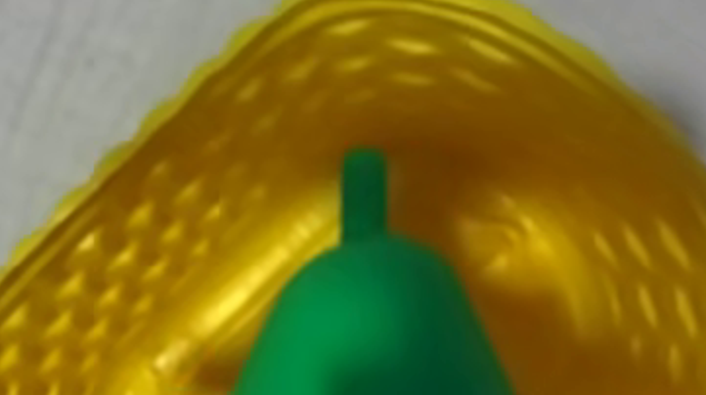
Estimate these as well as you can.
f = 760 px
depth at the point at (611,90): 0.164 m
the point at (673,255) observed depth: 0.200 m
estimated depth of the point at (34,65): 0.273 m
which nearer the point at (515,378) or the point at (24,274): the point at (24,274)
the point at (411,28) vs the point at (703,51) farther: the point at (703,51)
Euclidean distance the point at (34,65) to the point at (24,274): 0.134 m
